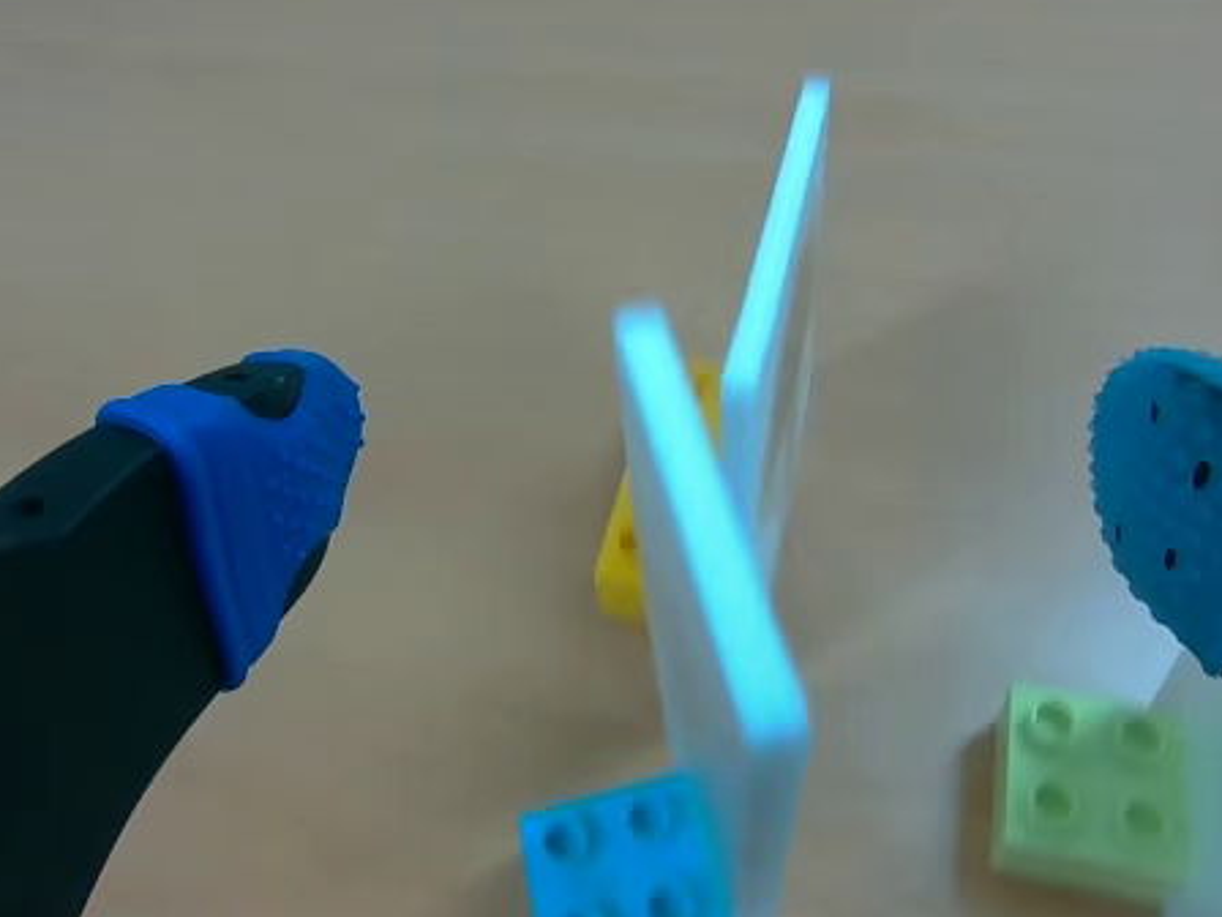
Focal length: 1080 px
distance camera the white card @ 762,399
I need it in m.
0.171 m
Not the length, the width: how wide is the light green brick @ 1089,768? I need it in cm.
3.3 cm
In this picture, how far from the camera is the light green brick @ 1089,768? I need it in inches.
7.9 in
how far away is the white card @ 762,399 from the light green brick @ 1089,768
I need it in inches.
4.0 in
